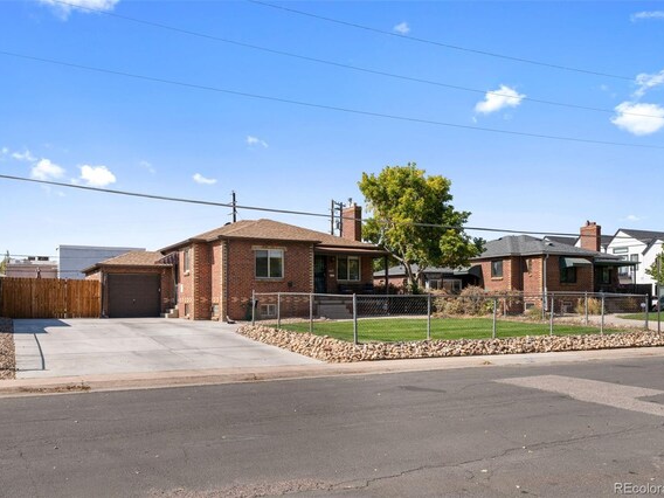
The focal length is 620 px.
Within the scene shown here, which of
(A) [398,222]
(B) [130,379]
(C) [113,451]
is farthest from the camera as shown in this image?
(A) [398,222]

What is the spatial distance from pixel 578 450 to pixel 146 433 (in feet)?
17.6

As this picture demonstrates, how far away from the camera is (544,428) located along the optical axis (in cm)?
849

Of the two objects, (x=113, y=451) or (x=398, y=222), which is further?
(x=398, y=222)

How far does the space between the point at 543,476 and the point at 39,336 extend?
17.7 m

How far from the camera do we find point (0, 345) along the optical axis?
1652cm

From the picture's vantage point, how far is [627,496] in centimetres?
575

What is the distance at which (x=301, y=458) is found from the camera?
6.86 metres

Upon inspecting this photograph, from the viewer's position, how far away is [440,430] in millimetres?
8291

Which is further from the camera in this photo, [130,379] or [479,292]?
[479,292]

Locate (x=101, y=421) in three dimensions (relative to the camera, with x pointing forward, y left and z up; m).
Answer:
(8.80, 3.31, -2.47)

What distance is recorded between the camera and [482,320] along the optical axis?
26.3m

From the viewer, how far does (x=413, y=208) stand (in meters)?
33.9

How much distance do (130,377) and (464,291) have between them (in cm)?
2363

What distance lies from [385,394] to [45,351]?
32.9 feet

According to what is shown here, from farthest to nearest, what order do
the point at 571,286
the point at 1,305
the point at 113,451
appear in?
the point at 571,286
the point at 1,305
the point at 113,451

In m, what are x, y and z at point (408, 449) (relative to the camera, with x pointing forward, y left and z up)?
(7.28, -0.90, -2.35)

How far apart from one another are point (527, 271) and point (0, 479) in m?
37.5

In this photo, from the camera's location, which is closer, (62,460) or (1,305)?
(62,460)

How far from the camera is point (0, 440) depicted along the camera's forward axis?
24.9 feet

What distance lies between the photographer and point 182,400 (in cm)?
1070

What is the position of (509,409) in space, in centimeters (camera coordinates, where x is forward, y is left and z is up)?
(986, -280, -254)

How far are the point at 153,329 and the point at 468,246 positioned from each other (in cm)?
1806
